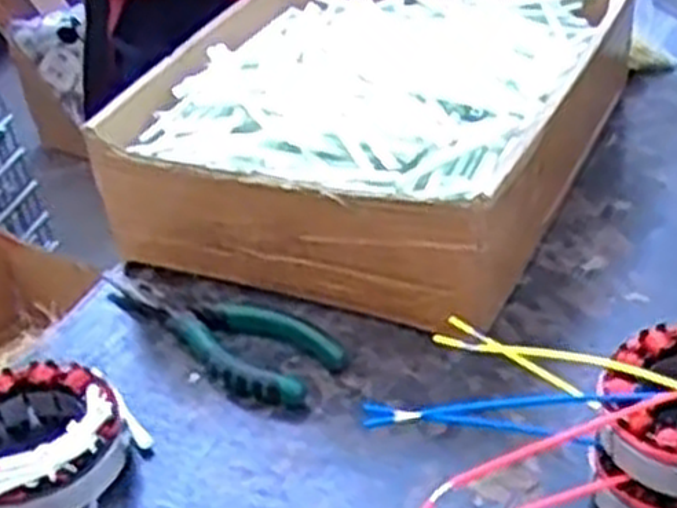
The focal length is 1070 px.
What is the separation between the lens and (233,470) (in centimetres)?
50.3

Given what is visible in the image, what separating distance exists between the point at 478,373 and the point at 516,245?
87 mm

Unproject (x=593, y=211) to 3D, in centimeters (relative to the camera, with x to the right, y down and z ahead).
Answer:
(15.8, -2.6, 65.6)

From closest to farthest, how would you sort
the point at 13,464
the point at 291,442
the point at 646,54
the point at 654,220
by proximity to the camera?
the point at 13,464, the point at 291,442, the point at 654,220, the point at 646,54

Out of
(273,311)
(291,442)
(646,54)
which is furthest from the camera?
(646,54)

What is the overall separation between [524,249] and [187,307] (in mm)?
192

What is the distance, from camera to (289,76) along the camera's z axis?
2.076 feet

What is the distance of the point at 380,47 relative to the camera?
0.685m

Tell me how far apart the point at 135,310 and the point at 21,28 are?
0.605m

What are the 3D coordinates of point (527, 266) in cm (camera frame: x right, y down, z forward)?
(11.0, 0.7, 61.9)

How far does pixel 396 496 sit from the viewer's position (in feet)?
1.585

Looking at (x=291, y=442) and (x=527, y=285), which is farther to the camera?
(x=527, y=285)

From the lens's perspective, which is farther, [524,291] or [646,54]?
[646,54]

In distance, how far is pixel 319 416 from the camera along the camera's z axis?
529 mm

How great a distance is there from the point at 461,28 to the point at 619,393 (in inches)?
13.92

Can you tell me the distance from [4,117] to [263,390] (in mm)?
956

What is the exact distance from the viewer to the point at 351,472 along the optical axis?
496 millimetres

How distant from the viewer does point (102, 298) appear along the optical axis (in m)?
0.612

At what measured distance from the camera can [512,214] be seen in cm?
55.7

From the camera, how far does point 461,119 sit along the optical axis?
60.8 centimetres

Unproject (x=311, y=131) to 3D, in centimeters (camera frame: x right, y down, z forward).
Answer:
(-1.4, -6.7, 58.4)

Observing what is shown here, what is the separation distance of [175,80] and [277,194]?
14.6 centimetres

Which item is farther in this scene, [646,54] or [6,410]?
[646,54]
